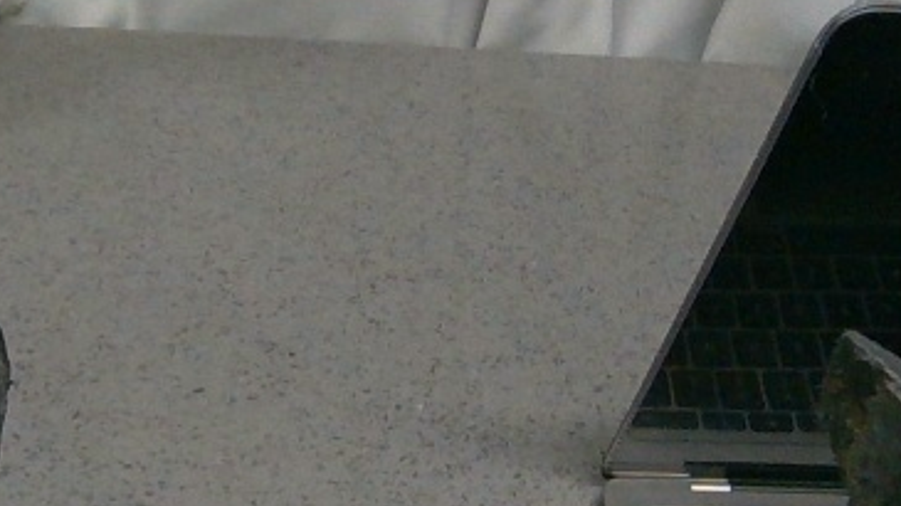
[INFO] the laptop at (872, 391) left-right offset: Right by 4 centimeters.
